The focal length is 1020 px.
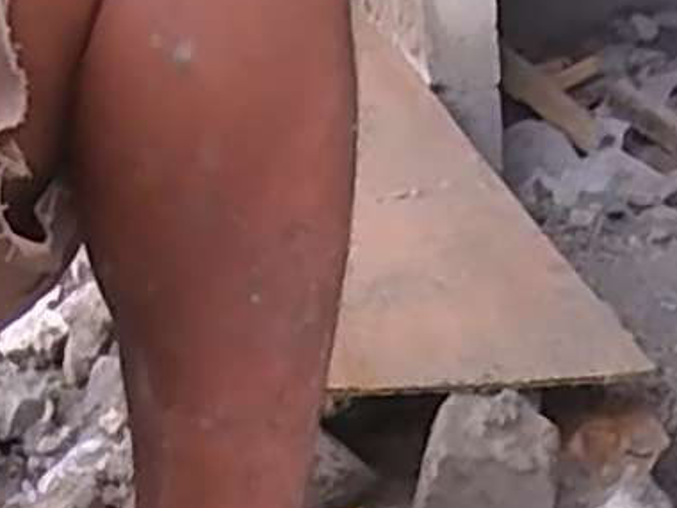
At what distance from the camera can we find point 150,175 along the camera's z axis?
35.4 centimetres

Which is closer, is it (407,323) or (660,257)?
(407,323)

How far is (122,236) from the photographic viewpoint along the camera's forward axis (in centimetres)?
36.8

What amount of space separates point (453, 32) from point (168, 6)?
1229mm

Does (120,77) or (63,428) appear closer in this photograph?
(120,77)

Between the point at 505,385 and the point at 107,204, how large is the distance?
389 mm

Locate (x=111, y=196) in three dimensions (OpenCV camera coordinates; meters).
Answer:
(-0.079, -0.019, 0.364)

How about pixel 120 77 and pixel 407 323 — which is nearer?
pixel 120 77

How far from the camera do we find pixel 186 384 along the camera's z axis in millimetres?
388

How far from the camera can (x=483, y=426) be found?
24.88 inches

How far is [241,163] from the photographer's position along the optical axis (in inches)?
13.90

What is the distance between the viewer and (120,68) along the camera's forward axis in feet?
1.134

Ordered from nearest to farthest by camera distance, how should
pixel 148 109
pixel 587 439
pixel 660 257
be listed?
pixel 148 109, pixel 587 439, pixel 660 257

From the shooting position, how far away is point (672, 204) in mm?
1586

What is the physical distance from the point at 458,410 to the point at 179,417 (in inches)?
11.68

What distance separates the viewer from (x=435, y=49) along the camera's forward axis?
5.037 ft

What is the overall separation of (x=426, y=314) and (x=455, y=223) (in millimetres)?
215

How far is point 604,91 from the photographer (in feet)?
7.663

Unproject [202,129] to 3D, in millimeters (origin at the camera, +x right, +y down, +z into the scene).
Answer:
(-45, -40, 345)

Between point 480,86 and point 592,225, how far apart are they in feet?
0.864

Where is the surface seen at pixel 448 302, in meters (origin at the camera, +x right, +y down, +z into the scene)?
(0.087, 0.039, 0.816)

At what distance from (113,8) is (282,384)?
5.76 inches

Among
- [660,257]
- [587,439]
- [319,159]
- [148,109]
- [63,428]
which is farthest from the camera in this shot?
[660,257]
